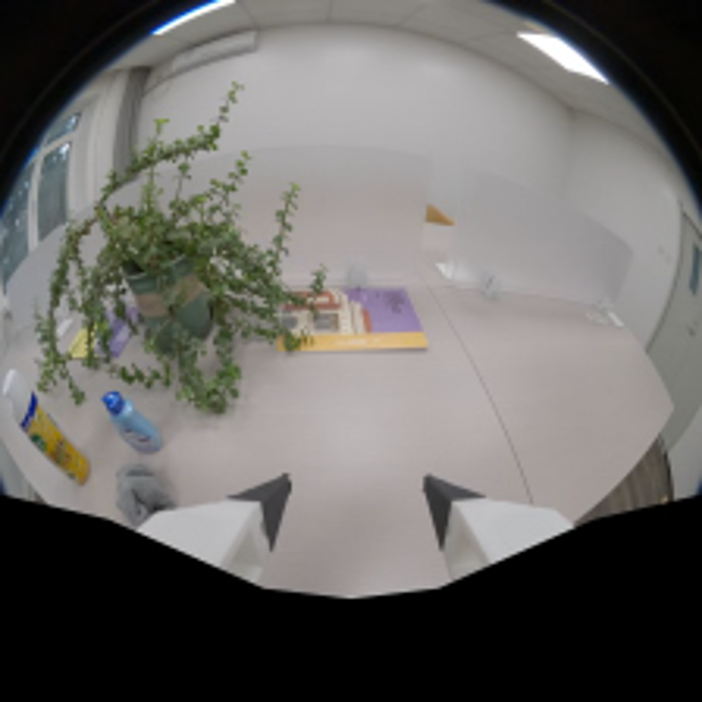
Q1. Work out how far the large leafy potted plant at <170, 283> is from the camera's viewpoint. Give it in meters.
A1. 0.312 meters

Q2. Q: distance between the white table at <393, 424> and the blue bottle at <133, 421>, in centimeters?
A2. 33.7 centimeters

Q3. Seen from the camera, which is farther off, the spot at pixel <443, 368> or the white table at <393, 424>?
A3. the spot at pixel <443, 368>

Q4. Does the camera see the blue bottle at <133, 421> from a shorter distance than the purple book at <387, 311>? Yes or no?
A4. yes

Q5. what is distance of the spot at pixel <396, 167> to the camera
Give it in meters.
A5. 0.429 meters

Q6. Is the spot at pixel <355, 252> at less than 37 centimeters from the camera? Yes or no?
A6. no

